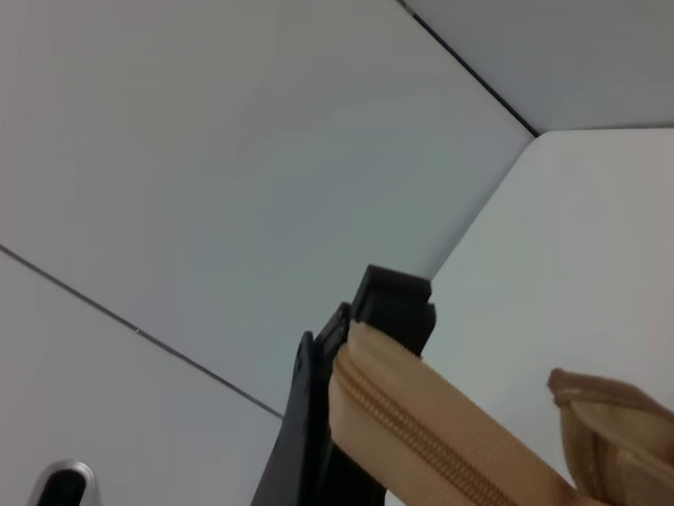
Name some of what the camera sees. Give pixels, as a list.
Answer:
- zipper (444, 457)

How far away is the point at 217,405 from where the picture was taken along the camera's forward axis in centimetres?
71.9

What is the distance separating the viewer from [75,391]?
2.209 feet

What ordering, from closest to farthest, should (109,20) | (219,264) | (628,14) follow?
(628,14) < (109,20) < (219,264)

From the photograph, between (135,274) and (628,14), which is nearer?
(628,14)

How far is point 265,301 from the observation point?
711mm

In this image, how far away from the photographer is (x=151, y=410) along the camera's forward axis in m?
0.70

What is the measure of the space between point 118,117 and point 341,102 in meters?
0.21

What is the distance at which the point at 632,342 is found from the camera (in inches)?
18.20

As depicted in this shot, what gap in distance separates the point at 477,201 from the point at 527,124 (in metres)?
0.09

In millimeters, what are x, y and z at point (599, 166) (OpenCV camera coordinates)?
(229, -75, 611)

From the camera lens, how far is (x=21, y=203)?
62.8 cm

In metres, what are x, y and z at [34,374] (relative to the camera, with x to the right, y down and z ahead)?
(-0.278, 0.112, 0.660)

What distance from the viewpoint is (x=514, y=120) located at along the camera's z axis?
29.06 inches

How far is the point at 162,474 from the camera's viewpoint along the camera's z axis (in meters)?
0.71

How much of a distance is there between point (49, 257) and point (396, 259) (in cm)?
33.5

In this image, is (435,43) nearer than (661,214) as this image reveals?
No

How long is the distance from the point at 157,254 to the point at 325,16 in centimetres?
27.5
